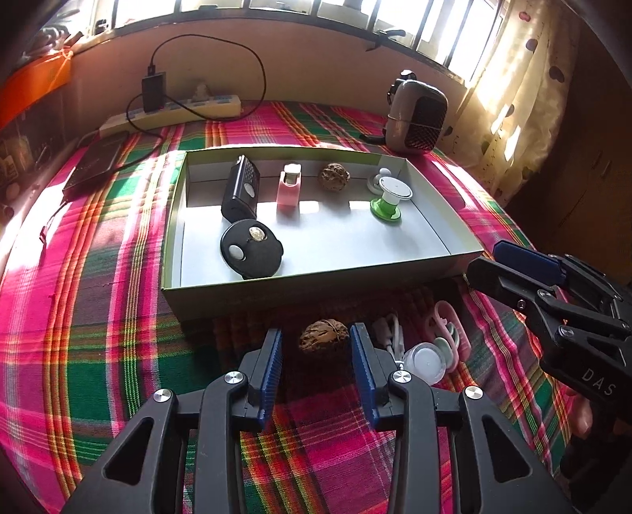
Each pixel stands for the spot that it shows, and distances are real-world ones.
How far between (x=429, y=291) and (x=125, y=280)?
23.1cm

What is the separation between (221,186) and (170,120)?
233mm

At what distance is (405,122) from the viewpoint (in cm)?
30.7

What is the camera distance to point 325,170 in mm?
217

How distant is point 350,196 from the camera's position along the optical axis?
236mm

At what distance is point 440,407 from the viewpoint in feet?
0.210

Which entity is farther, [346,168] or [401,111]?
[401,111]

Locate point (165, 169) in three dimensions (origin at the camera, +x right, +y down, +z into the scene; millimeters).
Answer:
(-164, -109, 213)

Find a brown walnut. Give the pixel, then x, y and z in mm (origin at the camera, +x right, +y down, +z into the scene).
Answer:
(323, 340), at (4, 34, 112)

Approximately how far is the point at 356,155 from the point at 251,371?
23.0 cm

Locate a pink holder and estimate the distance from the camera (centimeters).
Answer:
[288, 190], 19.1 centimeters

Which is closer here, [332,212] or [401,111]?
[332,212]

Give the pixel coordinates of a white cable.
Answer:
(382,328)

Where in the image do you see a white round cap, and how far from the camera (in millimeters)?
(424, 362), 126 millimeters

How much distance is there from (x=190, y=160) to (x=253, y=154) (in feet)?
0.193

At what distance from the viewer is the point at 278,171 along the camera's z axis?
22.4 cm

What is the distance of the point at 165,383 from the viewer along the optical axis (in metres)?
0.103

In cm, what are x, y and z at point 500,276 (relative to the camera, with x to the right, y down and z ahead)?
(9.5, 0.4, 9.9)

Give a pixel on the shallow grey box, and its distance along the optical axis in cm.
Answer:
(316, 285), 13.3 cm

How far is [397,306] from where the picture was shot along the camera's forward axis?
16.7 cm

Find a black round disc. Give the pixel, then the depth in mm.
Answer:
(251, 253), 145 mm

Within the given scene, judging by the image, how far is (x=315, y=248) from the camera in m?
0.183

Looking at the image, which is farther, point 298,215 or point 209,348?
point 298,215
